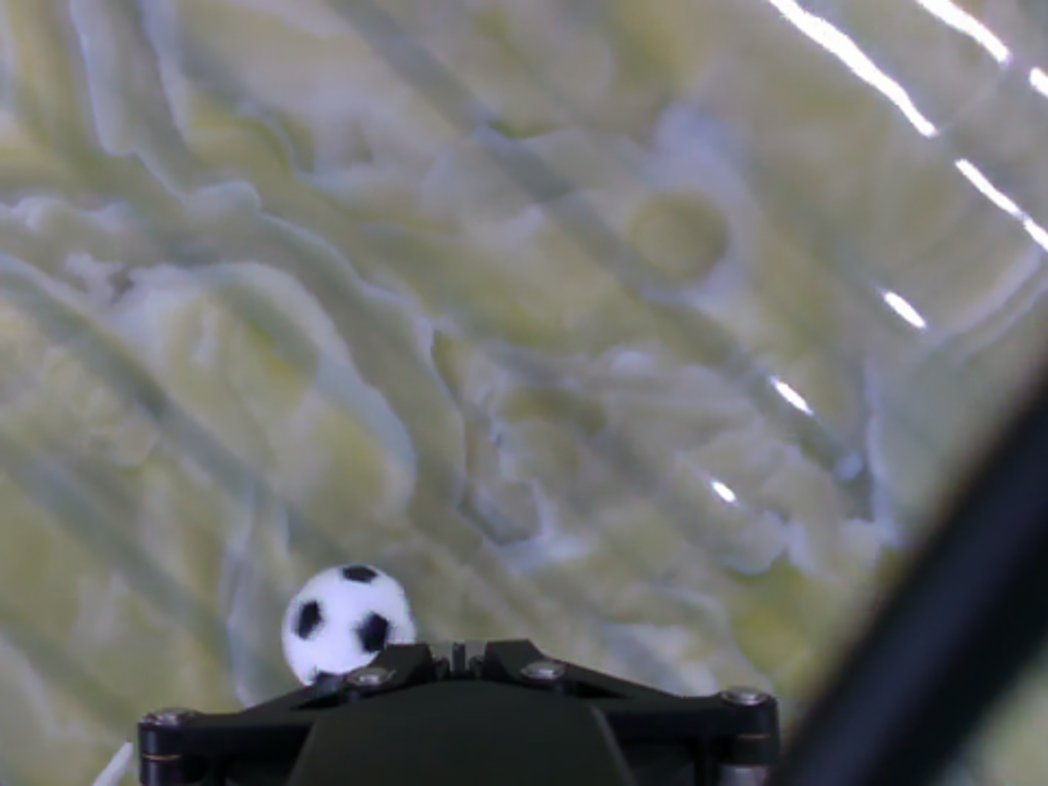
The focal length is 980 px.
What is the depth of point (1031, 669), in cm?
27.9
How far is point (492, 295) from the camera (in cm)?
27.1
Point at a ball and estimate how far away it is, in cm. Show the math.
Pixel: (348, 610)
Edge pixels: (284, 640), (405, 596)
Size in pixels = sqrt((405 - 284)^2 + (640 - 596)^2) = 129 px
Real size ≈ 3.7 cm
Depth = focal length * real size / size in pixels = 980 * 3.7 / 129 = 28.1 cm
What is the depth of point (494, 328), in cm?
27.3
